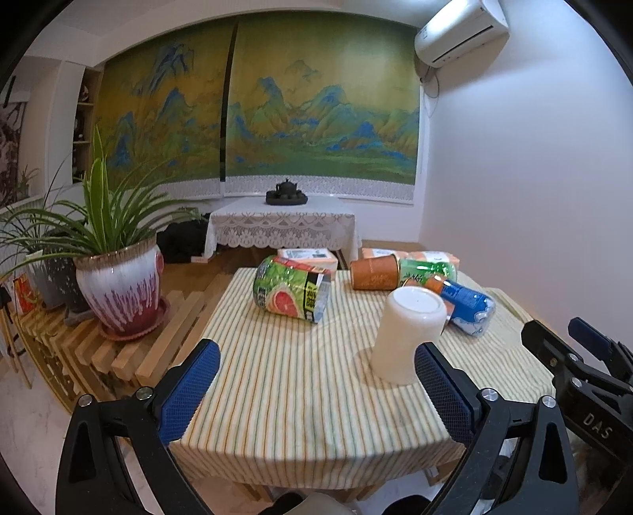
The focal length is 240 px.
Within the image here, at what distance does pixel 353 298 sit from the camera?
1.430ft

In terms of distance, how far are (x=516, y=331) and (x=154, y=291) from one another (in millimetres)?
626

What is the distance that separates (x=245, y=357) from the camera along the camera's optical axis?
0.928ft

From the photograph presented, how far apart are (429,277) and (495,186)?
3.408ft

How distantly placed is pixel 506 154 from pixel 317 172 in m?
1.289

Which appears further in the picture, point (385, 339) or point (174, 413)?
point (385, 339)

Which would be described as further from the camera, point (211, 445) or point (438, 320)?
point (438, 320)

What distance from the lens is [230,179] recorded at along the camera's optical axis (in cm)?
167.4

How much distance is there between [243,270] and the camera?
0.522 metres

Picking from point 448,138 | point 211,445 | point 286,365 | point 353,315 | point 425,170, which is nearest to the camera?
point 211,445

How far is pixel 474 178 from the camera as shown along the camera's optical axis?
45.28 inches

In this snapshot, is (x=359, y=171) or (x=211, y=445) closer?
(x=211, y=445)

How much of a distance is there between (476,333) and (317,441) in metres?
0.285

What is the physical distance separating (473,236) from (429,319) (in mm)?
1300

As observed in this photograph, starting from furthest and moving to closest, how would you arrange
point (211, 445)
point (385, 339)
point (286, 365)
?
point (286, 365) → point (385, 339) → point (211, 445)

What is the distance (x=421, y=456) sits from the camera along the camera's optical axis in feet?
0.582

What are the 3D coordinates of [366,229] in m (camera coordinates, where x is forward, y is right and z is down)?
(1.902, 0.389, -0.317)

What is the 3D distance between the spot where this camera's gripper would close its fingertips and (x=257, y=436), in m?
0.142

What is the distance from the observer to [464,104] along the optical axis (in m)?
1.076

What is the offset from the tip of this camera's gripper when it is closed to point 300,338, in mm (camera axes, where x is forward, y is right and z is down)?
(196, -23, 61)

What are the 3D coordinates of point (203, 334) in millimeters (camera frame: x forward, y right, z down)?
(313, -164, 93)

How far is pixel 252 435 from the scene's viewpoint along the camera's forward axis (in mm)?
183

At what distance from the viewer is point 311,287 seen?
1.067ft

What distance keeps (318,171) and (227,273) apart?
1.006 metres

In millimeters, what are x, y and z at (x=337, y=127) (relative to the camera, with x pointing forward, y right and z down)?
(1569, 146, -1041)

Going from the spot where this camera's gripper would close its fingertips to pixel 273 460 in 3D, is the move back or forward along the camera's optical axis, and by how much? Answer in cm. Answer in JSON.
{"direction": "forward", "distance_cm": 3.4}

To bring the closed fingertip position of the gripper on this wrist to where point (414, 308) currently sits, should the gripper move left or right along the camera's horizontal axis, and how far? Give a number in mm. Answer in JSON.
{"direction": "right", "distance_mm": 97}
